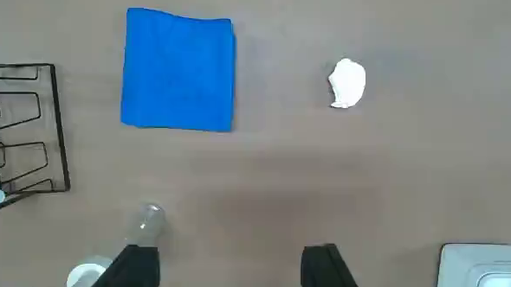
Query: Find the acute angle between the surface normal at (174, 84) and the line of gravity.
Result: 3 degrees
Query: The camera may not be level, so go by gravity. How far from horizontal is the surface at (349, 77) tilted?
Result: 10 degrees
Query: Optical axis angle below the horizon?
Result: 81 degrees
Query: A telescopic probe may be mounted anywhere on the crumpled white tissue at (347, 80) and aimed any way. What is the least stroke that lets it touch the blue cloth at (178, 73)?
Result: 15.4 centimetres
